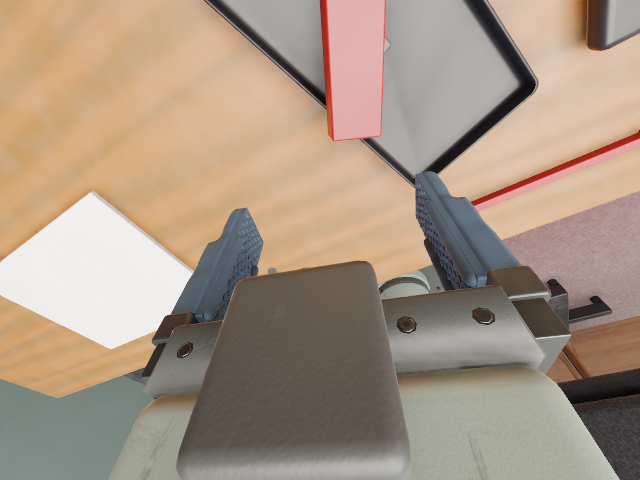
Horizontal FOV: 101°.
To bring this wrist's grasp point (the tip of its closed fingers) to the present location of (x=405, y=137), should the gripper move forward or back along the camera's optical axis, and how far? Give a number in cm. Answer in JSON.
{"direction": "forward", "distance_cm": 13.7}

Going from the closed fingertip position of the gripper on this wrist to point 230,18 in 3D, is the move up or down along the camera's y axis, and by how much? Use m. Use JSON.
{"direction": "up", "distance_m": 0.165}

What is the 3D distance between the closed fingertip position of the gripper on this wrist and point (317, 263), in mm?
270

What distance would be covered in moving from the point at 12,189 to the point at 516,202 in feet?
2.146

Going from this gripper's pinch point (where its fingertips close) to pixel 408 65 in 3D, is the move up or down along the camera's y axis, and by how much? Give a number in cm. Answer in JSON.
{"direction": "up", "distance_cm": 14.8}

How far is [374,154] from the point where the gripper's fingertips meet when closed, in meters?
0.182

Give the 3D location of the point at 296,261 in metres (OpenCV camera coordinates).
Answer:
(-0.037, 0.034, 0.419)

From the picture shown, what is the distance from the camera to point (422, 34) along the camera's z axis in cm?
23.7

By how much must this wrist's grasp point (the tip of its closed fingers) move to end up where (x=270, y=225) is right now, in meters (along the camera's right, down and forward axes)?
(-0.077, -0.004, 0.218)

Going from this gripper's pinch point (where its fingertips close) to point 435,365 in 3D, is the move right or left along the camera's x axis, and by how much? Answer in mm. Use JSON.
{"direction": "right", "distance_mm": 18}

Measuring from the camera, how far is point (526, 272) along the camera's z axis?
0.258 ft

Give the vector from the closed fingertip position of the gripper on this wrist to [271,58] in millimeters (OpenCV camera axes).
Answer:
(-49, -141, 75)

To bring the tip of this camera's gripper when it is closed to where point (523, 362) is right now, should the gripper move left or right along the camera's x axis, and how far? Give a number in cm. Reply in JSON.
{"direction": "right", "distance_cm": 3.5}

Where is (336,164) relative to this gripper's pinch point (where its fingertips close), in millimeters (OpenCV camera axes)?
(13, -73, 160)

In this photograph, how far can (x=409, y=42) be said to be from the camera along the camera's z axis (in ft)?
0.791

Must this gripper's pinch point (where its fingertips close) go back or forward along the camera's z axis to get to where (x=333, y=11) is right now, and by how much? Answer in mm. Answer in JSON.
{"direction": "forward", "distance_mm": 36}

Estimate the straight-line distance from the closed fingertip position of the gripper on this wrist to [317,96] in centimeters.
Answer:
15.6

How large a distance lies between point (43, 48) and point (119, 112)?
0.072 metres

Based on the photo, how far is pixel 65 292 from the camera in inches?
18.22

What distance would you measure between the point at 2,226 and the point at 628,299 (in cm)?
261.3
